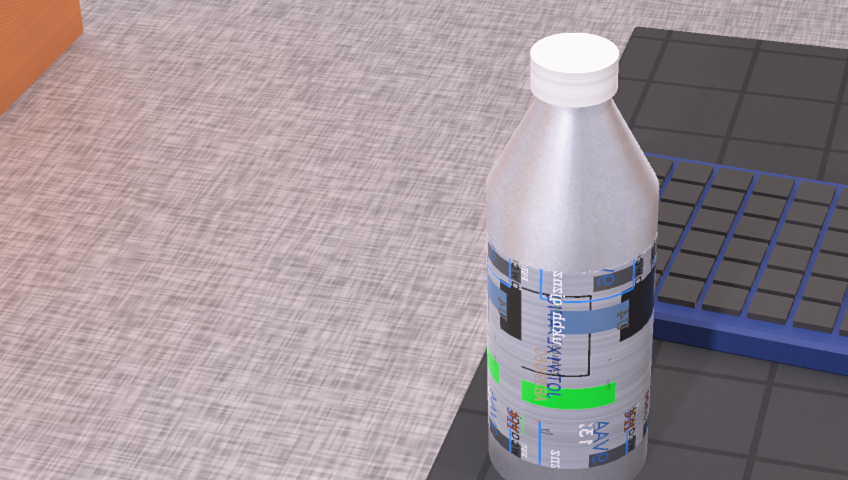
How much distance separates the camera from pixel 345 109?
2631 millimetres

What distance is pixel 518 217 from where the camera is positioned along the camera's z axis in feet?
2.15

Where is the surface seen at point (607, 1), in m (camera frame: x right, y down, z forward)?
(0.280, -0.364, 2.897)

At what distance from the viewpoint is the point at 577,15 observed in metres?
2.86

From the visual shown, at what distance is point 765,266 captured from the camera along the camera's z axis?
816mm

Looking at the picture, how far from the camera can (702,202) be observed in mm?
861

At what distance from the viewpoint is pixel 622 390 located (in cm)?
69.1

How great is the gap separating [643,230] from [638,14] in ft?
7.33

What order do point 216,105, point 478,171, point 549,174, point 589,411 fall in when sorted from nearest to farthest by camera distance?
point 549,174 → point 589,411 → point 478,171 → point 216,105

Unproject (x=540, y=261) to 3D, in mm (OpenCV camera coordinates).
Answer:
(40, 7, 657)

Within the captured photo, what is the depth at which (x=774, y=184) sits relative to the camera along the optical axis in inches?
34.12

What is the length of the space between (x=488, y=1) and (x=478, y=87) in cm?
27.8

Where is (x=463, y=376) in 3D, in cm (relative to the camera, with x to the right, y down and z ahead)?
(4.4, 15.2, 210.7)

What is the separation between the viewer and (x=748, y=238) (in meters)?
0.83

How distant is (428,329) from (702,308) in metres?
1.40

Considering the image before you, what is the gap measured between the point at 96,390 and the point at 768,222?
137.6cm

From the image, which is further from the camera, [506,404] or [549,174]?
[506,404]

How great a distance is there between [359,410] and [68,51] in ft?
3.24

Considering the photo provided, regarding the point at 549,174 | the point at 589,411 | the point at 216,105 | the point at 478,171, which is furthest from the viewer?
the point at 216,105

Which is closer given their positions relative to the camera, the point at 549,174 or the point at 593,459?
the point at 549,174

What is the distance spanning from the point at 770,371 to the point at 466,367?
4.433ft

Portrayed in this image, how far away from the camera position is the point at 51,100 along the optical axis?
8.781ft
